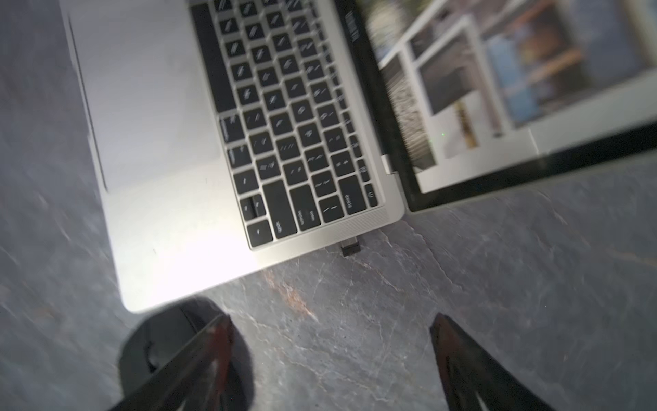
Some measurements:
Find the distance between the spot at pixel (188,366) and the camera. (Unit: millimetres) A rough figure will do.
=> 73 mm.
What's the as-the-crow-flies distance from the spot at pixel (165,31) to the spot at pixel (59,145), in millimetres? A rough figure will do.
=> 115 mm.
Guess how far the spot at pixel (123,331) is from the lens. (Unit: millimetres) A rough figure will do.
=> 170 mm.
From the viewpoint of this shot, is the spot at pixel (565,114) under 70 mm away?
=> No.
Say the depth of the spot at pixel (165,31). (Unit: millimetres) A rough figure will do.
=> 184 mm.
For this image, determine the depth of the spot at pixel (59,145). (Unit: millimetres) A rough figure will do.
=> 175 mm.
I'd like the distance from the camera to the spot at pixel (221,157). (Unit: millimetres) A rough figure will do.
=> 178 mm.
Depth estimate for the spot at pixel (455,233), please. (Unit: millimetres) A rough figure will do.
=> 188 mm.
